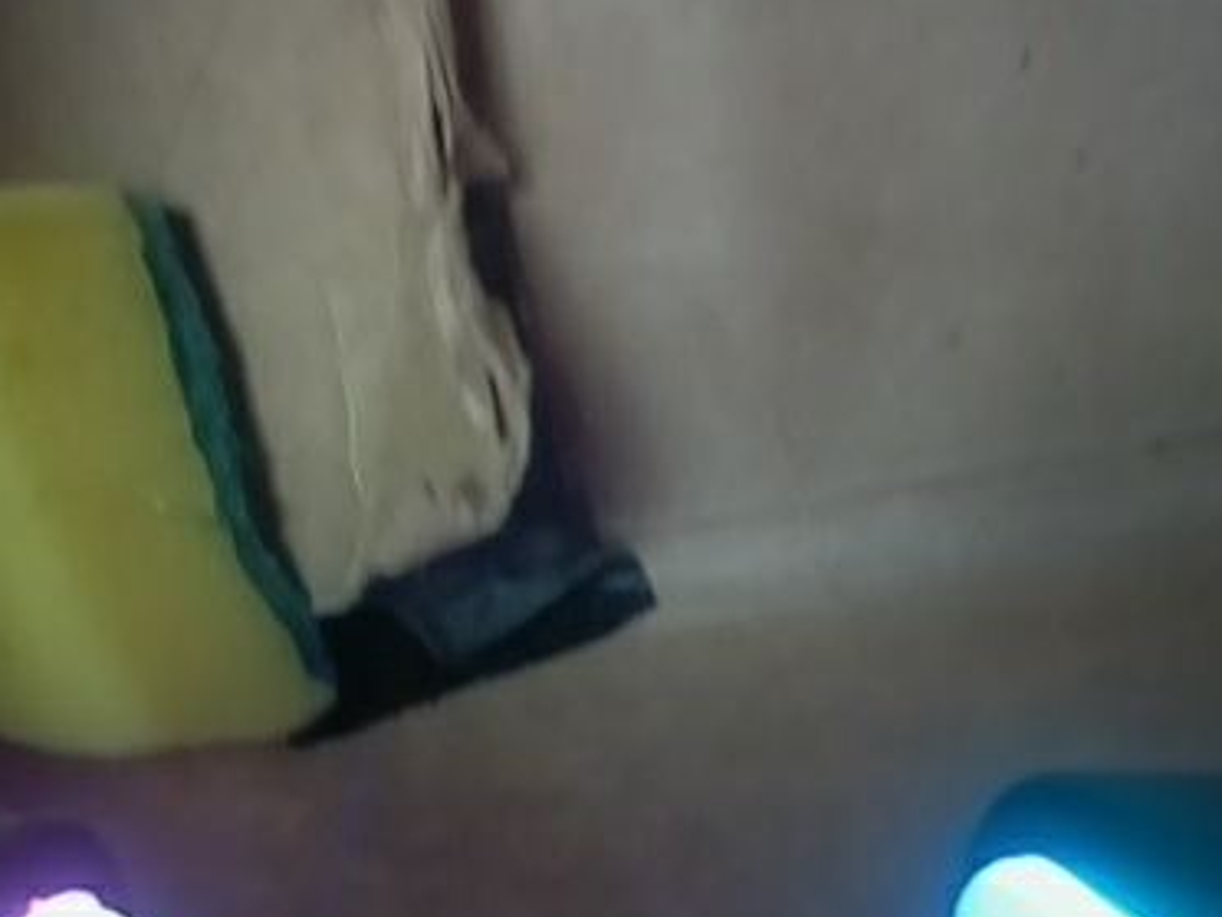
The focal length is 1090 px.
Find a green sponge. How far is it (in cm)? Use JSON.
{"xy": [64, 461], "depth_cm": 10.8}
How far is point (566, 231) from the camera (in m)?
0.116
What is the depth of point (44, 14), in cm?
12.1
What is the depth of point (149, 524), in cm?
11.3
